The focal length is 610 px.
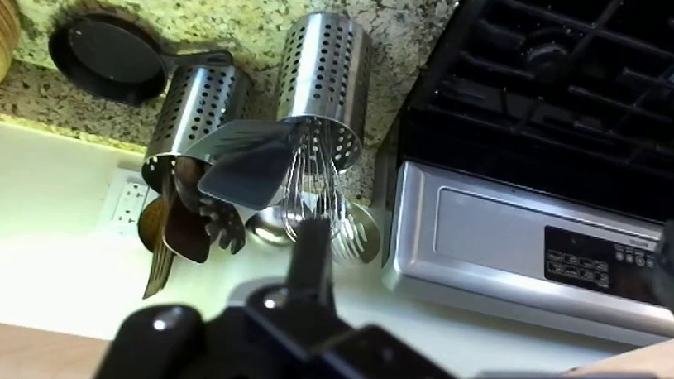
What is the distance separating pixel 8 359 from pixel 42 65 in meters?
0.619

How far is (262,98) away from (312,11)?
0.184 metres

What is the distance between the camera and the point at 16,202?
0.854 meters

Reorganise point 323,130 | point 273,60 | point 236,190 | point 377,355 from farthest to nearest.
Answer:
1. point 273,60
2. point 323,130
3. point 236,190
4. point 377,355

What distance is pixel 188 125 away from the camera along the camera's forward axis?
82.9cm

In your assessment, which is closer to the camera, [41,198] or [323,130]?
[323,130]

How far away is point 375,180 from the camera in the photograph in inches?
38.79

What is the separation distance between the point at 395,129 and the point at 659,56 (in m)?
0.389

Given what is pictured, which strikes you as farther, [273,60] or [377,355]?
[273,60]

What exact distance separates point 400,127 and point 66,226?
493 mm

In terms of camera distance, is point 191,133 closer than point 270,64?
Yes

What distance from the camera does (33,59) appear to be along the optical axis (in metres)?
0.948

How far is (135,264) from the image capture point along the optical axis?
0.848m

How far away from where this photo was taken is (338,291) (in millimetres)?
899

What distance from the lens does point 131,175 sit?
3.000ft

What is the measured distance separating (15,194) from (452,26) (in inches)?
24.78

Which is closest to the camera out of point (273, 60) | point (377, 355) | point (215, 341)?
point (377, 355)

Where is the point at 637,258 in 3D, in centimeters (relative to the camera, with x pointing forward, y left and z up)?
(89.4, -45.9, -10.6)

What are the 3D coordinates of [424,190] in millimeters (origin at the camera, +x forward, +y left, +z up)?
(849, -124, -2)

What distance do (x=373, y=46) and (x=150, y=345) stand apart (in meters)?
0.786

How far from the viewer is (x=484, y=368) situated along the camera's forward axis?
0.891 meters

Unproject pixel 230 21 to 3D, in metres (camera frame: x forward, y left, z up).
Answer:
(0.844, 0.144, 0.230)

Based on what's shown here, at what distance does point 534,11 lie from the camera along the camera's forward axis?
0.750 meters
